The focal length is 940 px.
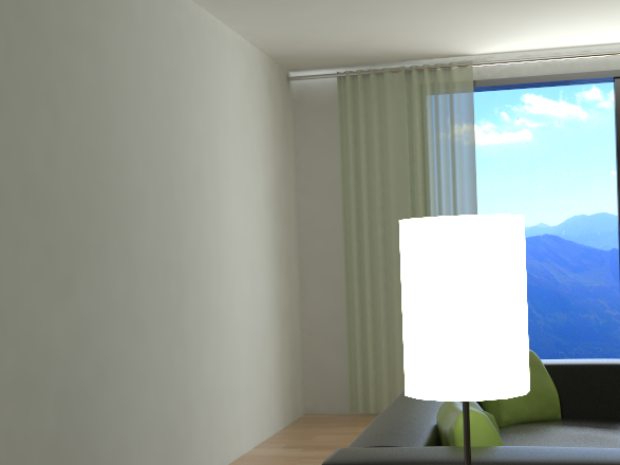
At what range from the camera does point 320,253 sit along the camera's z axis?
7228 millimetres

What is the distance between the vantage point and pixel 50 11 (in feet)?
12.3

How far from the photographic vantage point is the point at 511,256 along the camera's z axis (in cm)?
201

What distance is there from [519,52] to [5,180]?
4.42 metres

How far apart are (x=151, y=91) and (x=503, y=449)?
2839mm

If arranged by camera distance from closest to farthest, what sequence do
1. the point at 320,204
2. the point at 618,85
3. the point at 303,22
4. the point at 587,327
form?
the point at 303,22, the point at 618,85, the point at 320,204, the point at 587,327

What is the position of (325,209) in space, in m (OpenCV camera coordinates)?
(0.12, -0.17, 7.23)

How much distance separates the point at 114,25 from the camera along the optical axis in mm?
4296

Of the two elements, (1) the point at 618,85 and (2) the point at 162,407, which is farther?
(1) the point at 618,85

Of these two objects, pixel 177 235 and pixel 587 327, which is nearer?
pixel 177 235

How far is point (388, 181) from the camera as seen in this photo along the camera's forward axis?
6.97 metres

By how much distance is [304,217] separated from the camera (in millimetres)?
7265

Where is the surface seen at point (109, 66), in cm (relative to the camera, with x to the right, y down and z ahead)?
(-88, -73, 422)

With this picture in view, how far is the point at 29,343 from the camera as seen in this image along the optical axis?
3.45 meters

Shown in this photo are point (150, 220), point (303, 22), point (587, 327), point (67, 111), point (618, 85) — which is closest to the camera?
point (67, 111)

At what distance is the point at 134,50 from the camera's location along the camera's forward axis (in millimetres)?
4495

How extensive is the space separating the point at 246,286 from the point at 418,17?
6.49 feet

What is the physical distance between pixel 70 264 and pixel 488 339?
2249mm

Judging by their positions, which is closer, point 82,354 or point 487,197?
point 82,354

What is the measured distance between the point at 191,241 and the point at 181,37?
109 centimetres

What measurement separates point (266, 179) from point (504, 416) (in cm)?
285

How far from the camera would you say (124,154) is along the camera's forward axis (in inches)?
170

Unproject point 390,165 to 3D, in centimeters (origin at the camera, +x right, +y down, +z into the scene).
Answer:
(60, -50, 696)
